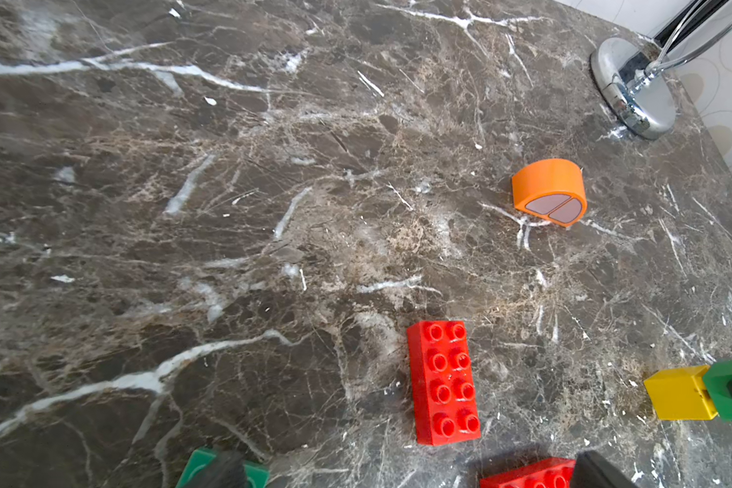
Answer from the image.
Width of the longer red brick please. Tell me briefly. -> The real-world width of the longer red brick is close to 3.6cm.
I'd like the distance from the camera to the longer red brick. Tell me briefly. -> In camera coordinates, the longer red brick has a depth of 18.9cm.
